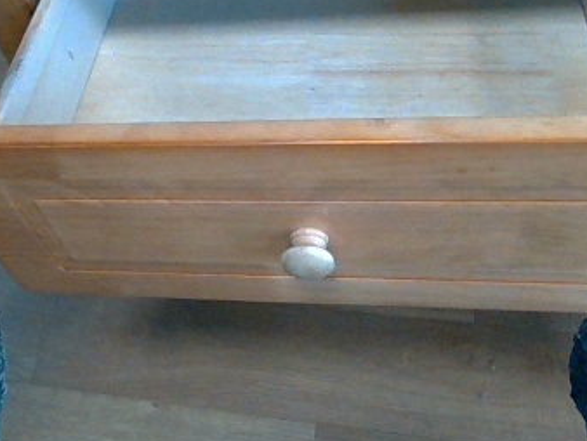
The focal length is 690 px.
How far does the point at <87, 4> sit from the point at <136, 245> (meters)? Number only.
0.199
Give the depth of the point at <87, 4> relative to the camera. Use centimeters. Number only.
45.6
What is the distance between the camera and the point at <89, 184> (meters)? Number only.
0.316
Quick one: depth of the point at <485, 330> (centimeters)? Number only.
66.0
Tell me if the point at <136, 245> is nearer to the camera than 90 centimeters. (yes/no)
Yes
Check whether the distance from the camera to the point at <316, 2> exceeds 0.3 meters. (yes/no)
Yes
